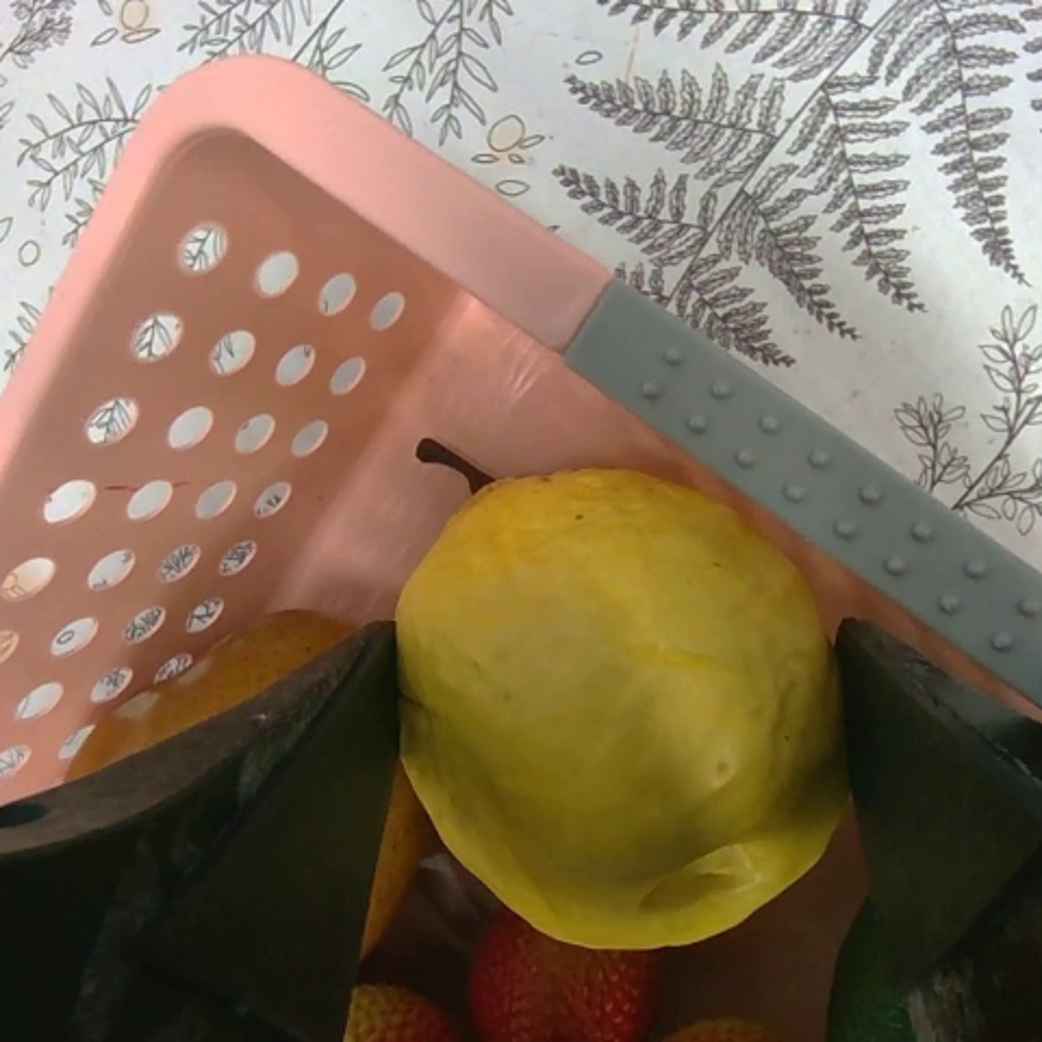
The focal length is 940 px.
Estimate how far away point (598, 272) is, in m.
0.103
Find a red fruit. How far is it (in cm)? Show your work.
Position in the image: (558, 993)
Endpoints: (472, 976), (658, 976)
Span in the image = 658 - 472 = 186 px
True span ≈ 3.1 cm
Distance from the camera = focal length × true span / span in the image = 940 × 3.1 / 186 = 15.7 cm
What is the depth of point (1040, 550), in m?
0.169
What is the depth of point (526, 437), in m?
0.193
